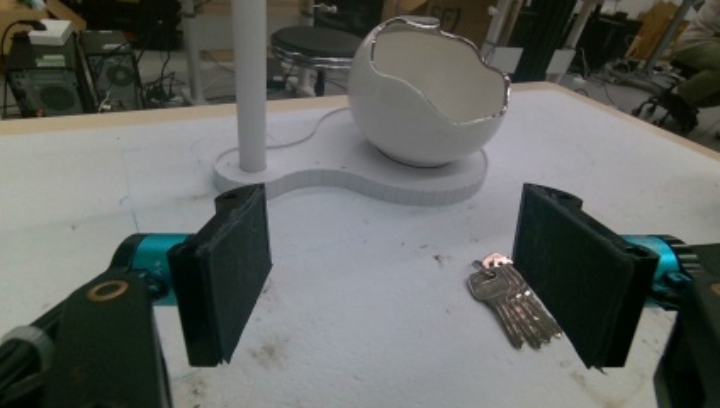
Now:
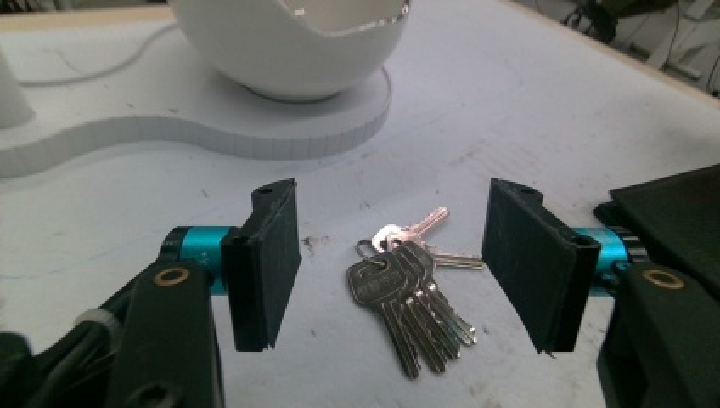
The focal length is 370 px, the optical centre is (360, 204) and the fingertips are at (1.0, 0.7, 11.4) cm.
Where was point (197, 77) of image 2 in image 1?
[356, 146]
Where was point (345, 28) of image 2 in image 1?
[467, 120]
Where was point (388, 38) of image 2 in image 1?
[493, 128]
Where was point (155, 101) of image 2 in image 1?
[331, 160]
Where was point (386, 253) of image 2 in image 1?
[495, 268]
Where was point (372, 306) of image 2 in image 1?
[486, 301]
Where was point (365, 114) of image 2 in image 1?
[471, 178]
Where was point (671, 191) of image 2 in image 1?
out of view
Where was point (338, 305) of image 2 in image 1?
[462, 298]
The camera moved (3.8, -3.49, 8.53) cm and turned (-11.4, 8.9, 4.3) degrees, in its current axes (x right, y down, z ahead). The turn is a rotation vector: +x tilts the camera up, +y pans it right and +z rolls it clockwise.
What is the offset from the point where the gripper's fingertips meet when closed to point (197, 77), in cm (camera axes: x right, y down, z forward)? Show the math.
Match in image 1: (356, 146)
Lens distortion: small
Without the rotation = (356, 146) rotated by (11.4, -8.9, -4.3) degrees = (288, 68)
Parallax in x = 288 - 197 = 91 px
Pixels from centre = 288 - 360 = -72 px
Depth = (focal length · move right - pixels from centre · move ahead) / parallax = (370 · 3.8 - (-72) · 8.53) / 91 = (1406 - (-614.16)) / 91 = 2020.16 / 91 = 22.2 cm
Right of the camera = (x - centre x) · depth / focal length = (197 - 360) · 22.2 / 370 = -9.8 cm
Down from the camera = (y - centre y) · depth / focal length = (77 - 204) · 22.2 / 370 = -7.6 cm
Offset = (right, down, depth) - fingertips = (-9.8, -7.6, 22.2) - (1.0, 0.7, 11.4) = (-10.8, -8.3, 10.8) cm
Between the fingers? no
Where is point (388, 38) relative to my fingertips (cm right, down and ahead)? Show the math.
Match in image 1: (493, 128)
Lens distortion: small
Without the rotation = (493, 128) rotated by (11.4, -8.9, -4.3) degrees = (428, 44)
Parallax in x = 428 - 388 = 40 px
Pixels from centre = 428 - 360 = 68 px
Depth = (focal length · move right - pixels from centre · move ahead) / parallax = (370 · 3.8 - 68 · 8.53) / 40 = (1406 - 580.04) / 40 = 825.96 / 40 = 20.6 cm
Right of the camera = (x - centre x) · depth / focal length = (388 - 360) · 20.6 / 370 = 1.6 cm
Down from the camera = (y - centre y) · depth / focal length = (38 - 204) · 20.6 / 370 = -9.2 cm
Offset = (right, down, depth) - fingertips = (1.6, -9.2, 20.6) - (1.0, 0.7, 11.4) = (0.6, -9.9, 9.2) cm
Between the fingers? no
